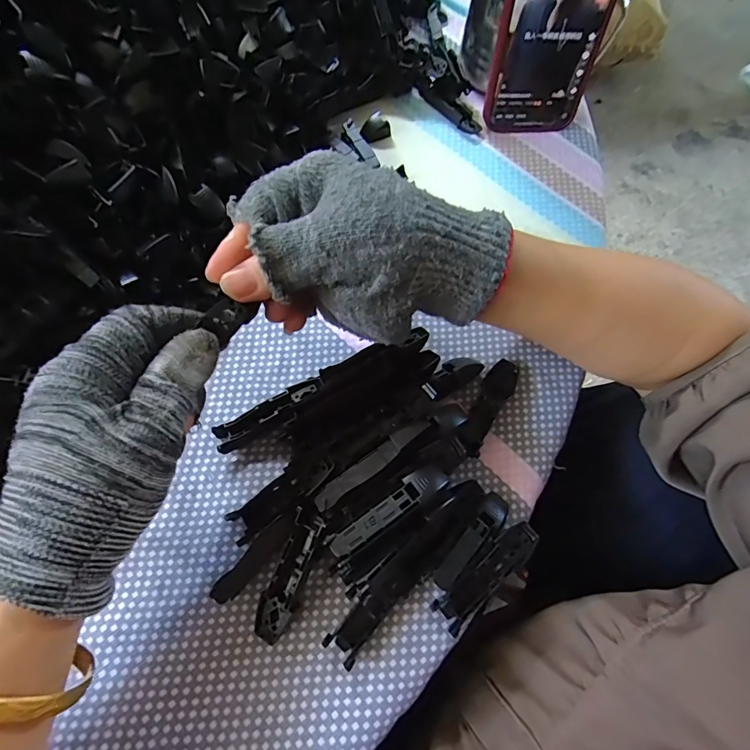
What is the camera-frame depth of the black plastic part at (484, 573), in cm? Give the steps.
Edges: (530, 526), (446, 618)
Actual span parallel to the image plane ≈ 6.7 cm
Span in the image = sqrt((530 - 446)^2 + (618 - 526)^2) = 125 px
Focal length ≈ 450 px
Distance from the camera = focal length * actual span / span in the image = 450 * 6.7 / 125 = 24.1 cm
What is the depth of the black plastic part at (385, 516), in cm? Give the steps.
Edges: (330, 551), (440, 471)
Actual span parallel to the image plane ≈ 6.7 cm
Span in the image = sqrt((440 - 330)^2 + (551 - 471)^2) = 136 px
Distance from the camera = focal length * actual span / span in the image = 450 * 6.7 / 136 = 22.2 cm
